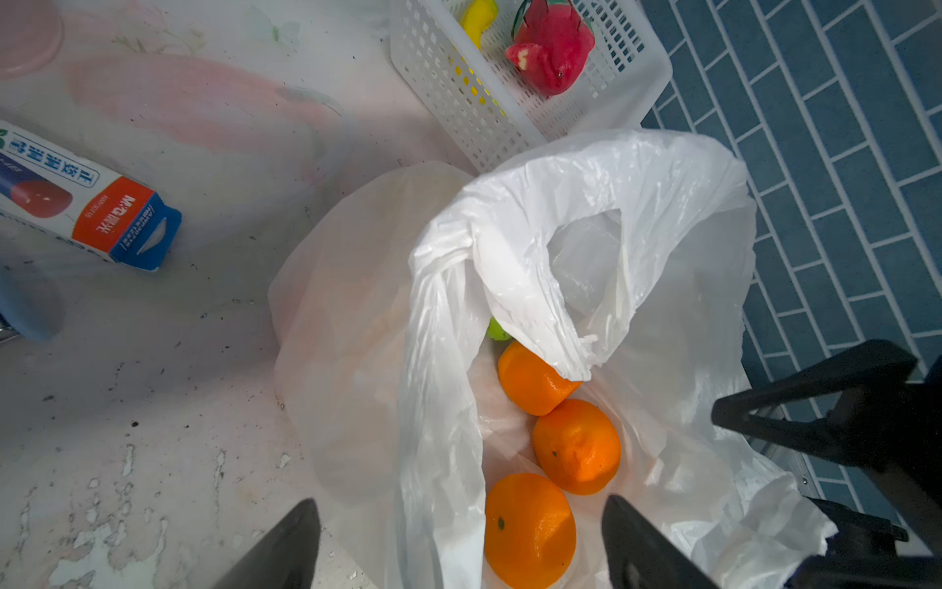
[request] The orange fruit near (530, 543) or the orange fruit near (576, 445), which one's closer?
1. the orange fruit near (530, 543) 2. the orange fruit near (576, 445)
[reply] 1. the orange fruit near (530, 543)
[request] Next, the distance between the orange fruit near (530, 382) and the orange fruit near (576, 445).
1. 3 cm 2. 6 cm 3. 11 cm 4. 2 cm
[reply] 2. 6 cm
